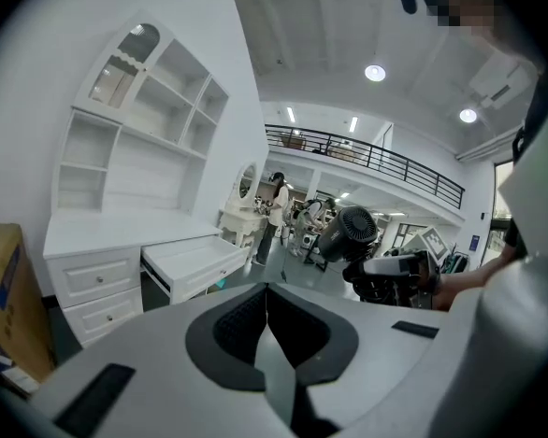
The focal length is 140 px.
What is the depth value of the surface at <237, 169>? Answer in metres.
1.92 m.
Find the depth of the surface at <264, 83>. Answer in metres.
3.97 m.
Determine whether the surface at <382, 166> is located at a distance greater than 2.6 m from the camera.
Yes.
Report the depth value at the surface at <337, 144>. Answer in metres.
4.27 m.
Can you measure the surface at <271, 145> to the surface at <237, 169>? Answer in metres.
3.16 m.
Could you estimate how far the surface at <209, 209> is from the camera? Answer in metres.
1.64 m.
